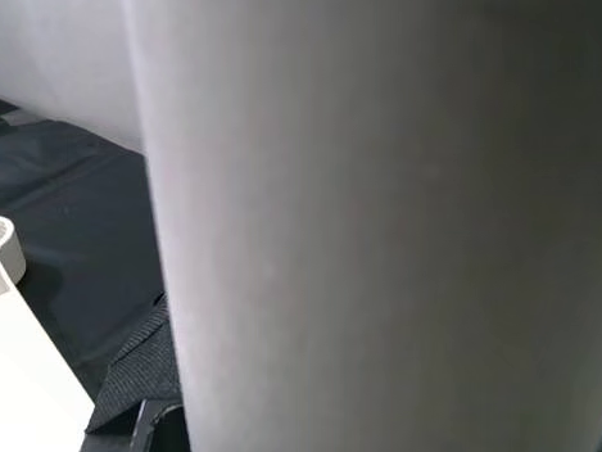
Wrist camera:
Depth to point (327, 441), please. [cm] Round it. Roughly 6 cm from the viewpoint.
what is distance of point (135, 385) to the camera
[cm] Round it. About 7 cm.
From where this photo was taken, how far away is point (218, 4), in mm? 39 mm from the camera.
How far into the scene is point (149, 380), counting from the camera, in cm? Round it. Depth: 7 cm.
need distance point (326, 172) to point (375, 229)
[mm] 7 mm
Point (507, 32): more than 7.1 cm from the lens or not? no
